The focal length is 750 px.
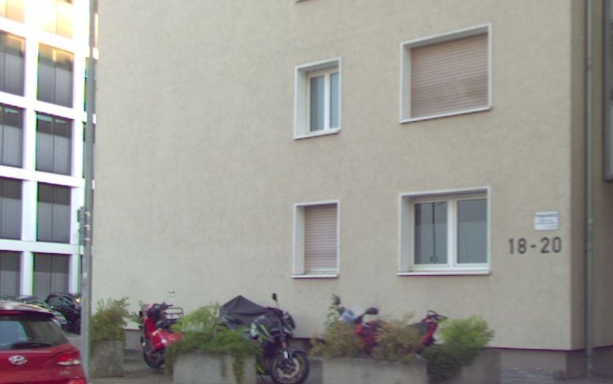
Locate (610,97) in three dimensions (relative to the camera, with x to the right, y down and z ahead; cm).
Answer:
(533, -159, 1312)

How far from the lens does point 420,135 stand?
44.5 ft

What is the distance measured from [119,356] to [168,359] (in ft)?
2.60

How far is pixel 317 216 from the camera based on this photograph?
15.2 metres

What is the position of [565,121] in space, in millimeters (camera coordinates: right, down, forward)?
(4133, -1074, 11922)

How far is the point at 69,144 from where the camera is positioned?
1567 inches

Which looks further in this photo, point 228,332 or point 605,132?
point 605,132

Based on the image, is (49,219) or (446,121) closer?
(446,121)

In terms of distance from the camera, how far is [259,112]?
16.0m

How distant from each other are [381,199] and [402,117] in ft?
4.96

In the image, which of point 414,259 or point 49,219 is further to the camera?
point 49,219

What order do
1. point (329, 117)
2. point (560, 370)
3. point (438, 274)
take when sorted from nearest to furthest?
1. point (560, 370)
2. point (438, 274)
3. point (329, 117)

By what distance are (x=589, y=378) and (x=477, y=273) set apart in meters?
2.41

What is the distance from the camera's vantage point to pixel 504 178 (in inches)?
490

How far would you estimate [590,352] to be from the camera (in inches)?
465

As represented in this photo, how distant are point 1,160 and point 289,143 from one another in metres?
25.7

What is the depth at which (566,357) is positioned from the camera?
1153 centimetres

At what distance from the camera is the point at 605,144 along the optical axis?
1305cm

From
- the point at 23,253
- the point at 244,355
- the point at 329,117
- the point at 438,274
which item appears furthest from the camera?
the point at 23,253

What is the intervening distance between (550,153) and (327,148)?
4502mm

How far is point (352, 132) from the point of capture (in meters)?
14.5

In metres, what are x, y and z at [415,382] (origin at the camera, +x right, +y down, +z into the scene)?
(1.24, 2.09, 8.28)

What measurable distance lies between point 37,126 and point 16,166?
8.00ft
